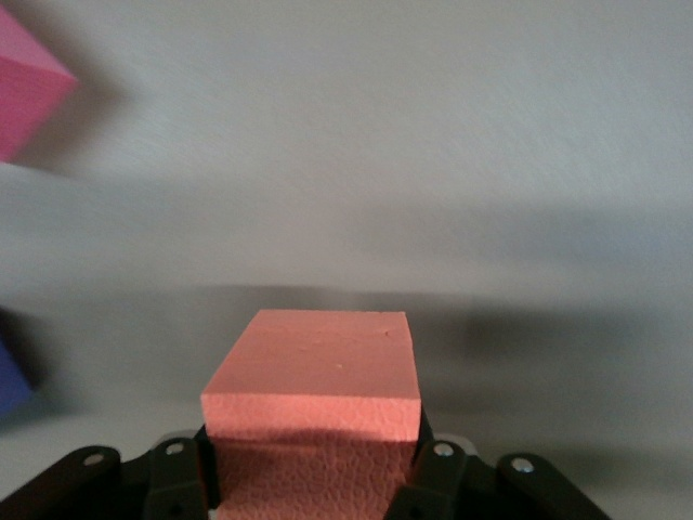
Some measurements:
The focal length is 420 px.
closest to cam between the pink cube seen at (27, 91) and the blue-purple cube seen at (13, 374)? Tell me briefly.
The pink cube is closer to the camera.
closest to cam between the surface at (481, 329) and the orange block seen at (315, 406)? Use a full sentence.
The orange block seen at (315, 406) is closer to the camera.
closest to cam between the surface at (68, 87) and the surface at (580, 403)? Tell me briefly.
The surface at (68, 87) is closer to the camera.
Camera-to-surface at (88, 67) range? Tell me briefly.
I'd say 20.8 cm.
